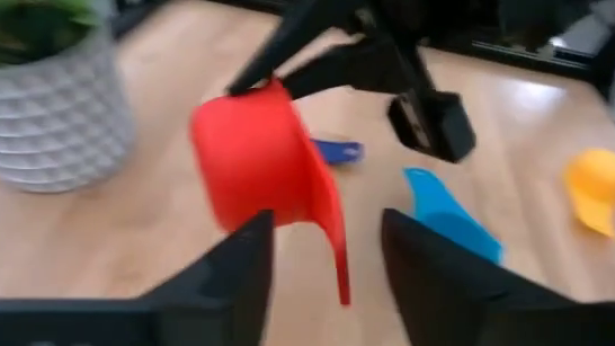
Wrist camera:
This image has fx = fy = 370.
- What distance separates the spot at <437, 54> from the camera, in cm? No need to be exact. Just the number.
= 61
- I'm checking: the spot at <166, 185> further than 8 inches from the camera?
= Yes
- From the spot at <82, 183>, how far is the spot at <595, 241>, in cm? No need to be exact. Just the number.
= 49
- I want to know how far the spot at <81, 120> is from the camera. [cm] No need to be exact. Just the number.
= 28
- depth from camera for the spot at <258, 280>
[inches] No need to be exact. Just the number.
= 3
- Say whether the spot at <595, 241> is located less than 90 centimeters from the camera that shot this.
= Yes
